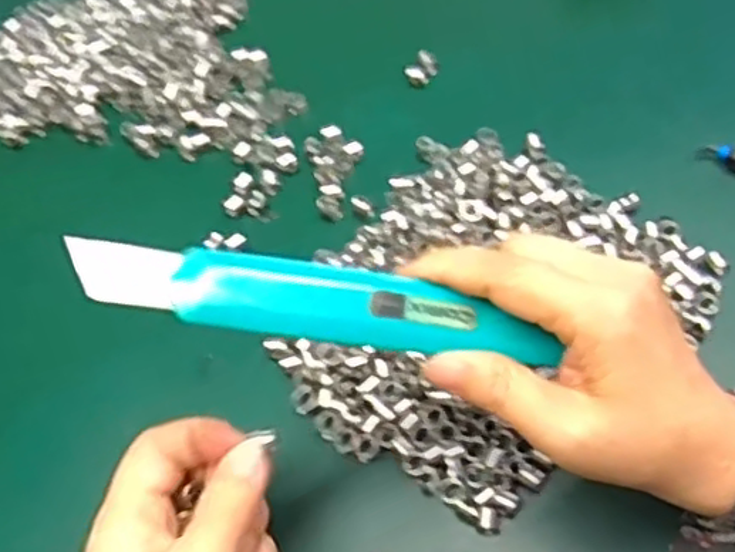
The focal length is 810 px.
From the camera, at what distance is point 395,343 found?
0.886 feet

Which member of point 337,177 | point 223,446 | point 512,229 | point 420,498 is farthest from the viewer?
point 337,177

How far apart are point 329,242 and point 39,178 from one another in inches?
7.17

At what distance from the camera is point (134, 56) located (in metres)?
0.53

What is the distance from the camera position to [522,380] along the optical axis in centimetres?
25.9

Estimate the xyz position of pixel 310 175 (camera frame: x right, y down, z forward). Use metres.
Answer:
(-0.030, -0.055, 0.458)

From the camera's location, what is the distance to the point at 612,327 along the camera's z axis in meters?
0.25

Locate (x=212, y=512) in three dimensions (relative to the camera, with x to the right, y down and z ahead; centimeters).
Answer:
(-5.1, 8.0, 28.9)

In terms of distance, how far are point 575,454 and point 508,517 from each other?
9.7 centimetres

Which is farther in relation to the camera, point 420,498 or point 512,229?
point 512,229

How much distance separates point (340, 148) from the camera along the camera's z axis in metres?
0.46

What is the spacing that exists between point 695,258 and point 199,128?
28.8cm

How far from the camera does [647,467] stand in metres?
0.25

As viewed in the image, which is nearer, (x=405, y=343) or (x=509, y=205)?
(x=405, y=343)

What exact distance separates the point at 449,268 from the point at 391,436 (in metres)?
0.12

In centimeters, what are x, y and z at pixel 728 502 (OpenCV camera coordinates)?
(11.9, 7.5, 25.3)

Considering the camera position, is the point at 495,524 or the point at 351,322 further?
the point at 495,524

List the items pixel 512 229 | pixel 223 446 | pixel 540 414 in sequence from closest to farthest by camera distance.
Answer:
1. pixel 540 414
2. pixel 223 446
3. pixel 512 229

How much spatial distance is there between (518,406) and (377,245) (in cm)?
16.6

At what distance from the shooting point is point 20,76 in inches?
21.36

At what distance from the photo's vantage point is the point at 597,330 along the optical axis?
0.25 metres

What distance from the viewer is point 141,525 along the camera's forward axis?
0.944ft

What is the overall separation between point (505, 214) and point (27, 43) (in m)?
0.34
